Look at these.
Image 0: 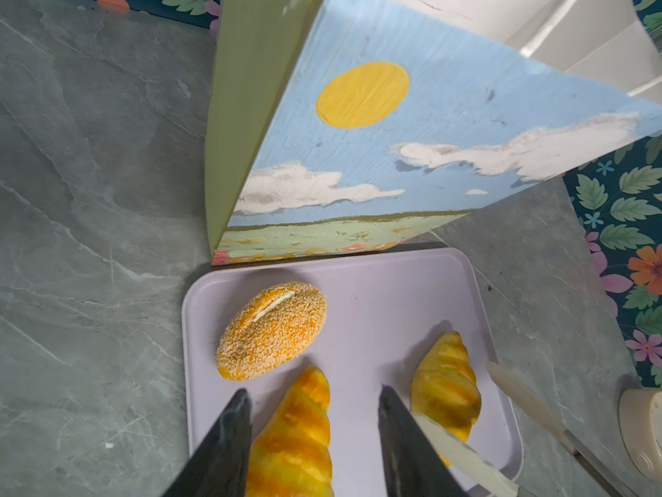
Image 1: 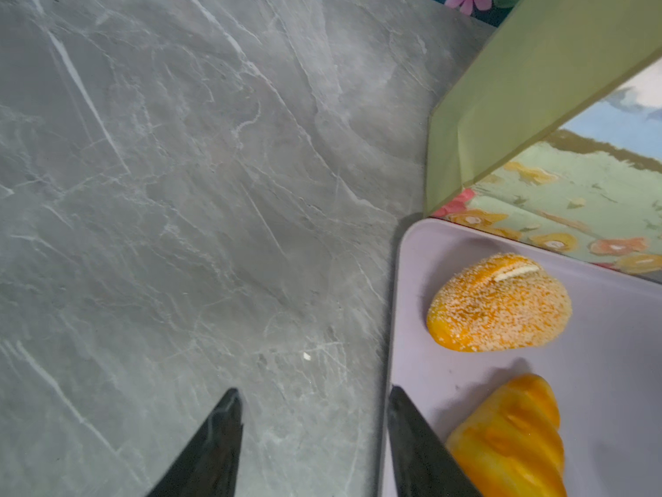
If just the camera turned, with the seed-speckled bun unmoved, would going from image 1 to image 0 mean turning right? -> yes
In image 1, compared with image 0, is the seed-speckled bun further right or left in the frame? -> right
